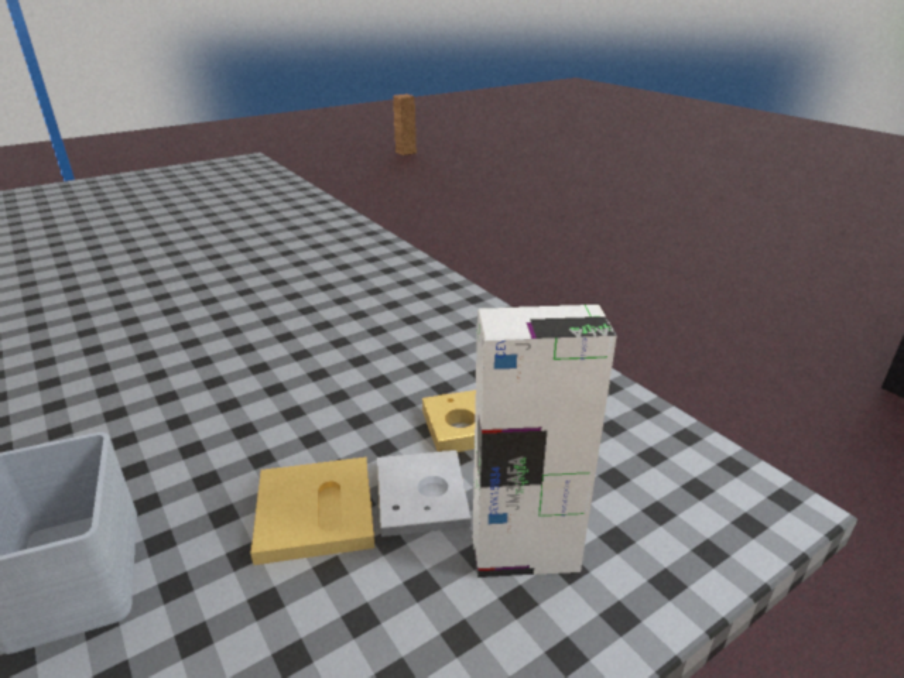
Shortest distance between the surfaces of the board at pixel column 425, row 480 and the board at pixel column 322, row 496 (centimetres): 0.5 centimetres
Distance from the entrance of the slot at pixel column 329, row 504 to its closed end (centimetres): 0.6 centimetres
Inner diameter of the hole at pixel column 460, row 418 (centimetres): 2.6 centimetres
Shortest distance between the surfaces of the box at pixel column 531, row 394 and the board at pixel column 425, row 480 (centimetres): 1.0 centimetres
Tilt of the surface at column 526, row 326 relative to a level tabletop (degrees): 0 degrees
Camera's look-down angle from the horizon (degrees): 31 degrees
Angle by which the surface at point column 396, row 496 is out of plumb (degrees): 90 degrees
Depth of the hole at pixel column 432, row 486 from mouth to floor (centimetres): 0.7 centimetres
